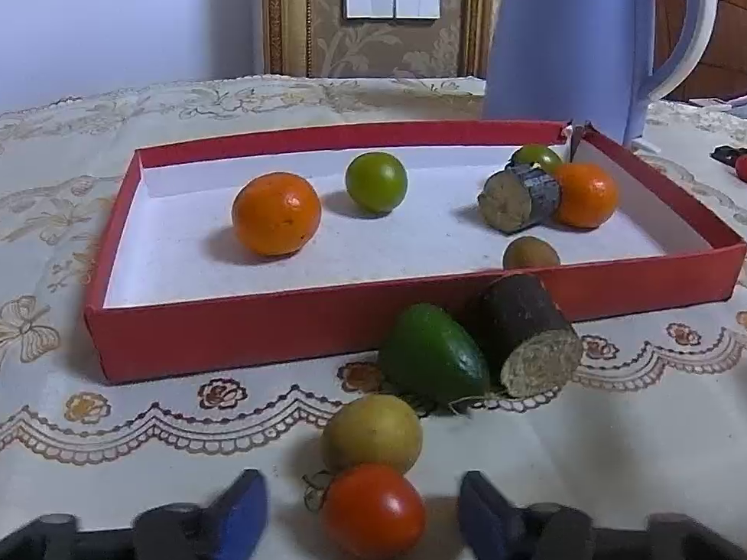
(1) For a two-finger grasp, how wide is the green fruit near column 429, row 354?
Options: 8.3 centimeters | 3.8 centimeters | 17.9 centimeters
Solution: 3.8 centimeters
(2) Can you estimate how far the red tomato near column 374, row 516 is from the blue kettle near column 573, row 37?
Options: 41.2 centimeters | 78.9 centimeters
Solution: 41.2 centimeters
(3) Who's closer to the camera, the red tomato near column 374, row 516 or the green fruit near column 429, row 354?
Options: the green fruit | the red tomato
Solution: the red tomato
